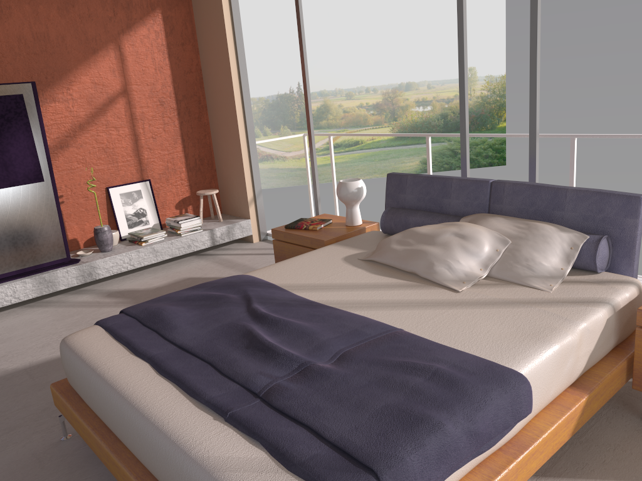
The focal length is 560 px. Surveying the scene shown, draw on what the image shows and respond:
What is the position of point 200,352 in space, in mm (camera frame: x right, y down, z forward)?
(-495, 462, 2283)

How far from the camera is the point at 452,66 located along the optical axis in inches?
865

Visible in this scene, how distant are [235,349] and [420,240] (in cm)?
131

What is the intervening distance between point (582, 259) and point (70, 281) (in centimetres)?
410

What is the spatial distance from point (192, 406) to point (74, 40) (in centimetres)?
444

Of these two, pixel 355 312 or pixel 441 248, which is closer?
pixel 355 312

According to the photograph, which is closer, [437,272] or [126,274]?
[437,272]

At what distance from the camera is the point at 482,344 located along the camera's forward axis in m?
2.18

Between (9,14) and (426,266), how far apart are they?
14.1ft

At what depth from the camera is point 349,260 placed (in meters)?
3.37

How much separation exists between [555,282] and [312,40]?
2053cm

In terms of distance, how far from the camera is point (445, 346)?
219 centimetres

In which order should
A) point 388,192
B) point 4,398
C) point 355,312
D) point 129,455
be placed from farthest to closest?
point 388,192, point 4,398, point 355,312, point 129,455

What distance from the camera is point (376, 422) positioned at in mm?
1700

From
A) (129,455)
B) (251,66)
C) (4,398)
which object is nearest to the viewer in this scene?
(129,455)

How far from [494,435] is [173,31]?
17.4 ft

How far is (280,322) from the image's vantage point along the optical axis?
2.43 m

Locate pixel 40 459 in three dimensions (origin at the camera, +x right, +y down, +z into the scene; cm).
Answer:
(-135, 105, 267)

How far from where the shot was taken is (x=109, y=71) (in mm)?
5409

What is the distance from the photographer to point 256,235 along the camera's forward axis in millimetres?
6135

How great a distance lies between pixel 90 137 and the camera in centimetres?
538

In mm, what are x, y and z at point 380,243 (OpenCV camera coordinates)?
(355, 17, 3336)

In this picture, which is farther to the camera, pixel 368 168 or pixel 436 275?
pixel 368 168
